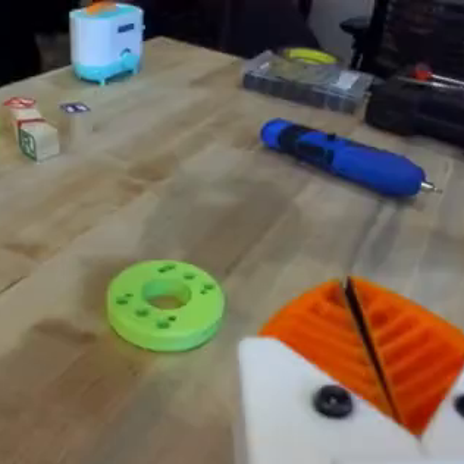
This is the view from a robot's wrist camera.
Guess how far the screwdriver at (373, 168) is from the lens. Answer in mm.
approx. 600 mm
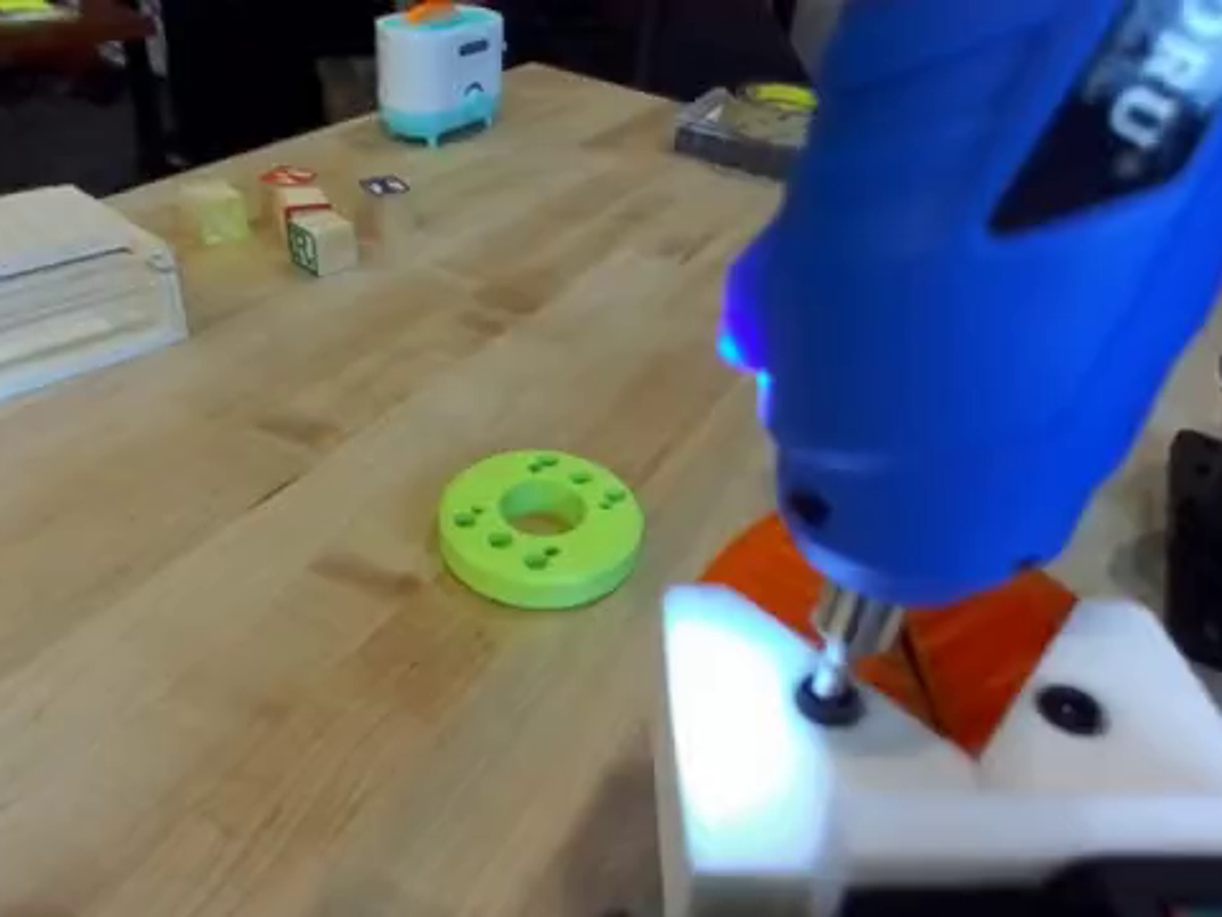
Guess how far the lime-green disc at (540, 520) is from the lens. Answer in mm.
approx. 423 mm
